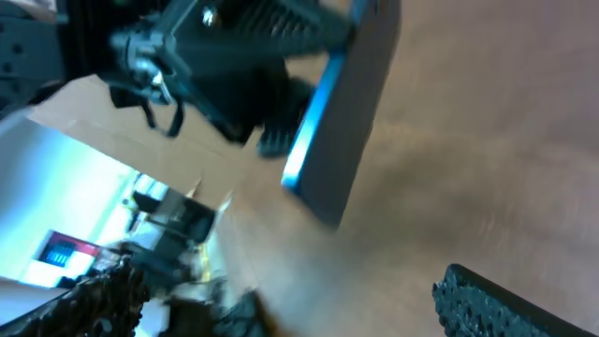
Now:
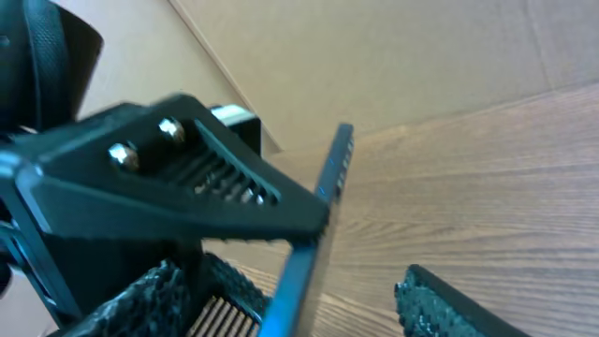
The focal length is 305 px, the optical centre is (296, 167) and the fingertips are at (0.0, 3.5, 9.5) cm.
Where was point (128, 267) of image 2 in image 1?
[243, 91]
